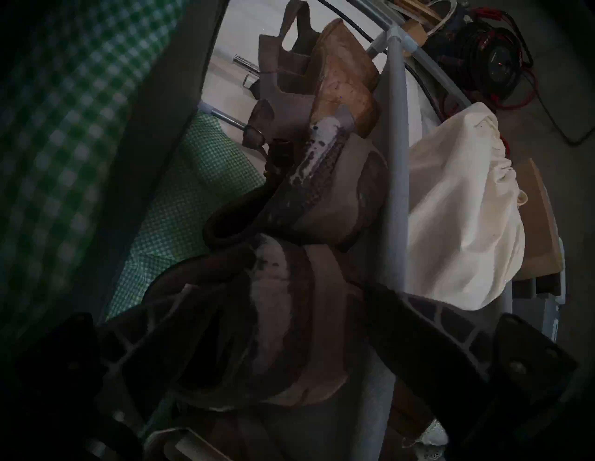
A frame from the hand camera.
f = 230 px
The estimated depth of the spot at (499, 235) from the camera is 16.3 cm.
The straight-line distance between the spot at (192, 213) and the spot at (490, 90) is 106.9 cm.
From the viewpoint of this photo, the spot at (392, 420) is 16.2 cm away.
The estimated depth of the spot at (305, 115) from the camera is 16.8 cm.
From the viewpoint of this photo, the spot at (490, 90) is 67.6 cm away.
Of the spot at (199, 102) and the spot at (296, 100), the shallower in depth is the spot at (296, 100).
The spot at (192, 213) is at a depth of 30.7 cm.
The direct distance between the spot at (296, 100) and the spot at (392, 420) works out to 27.0 cm.
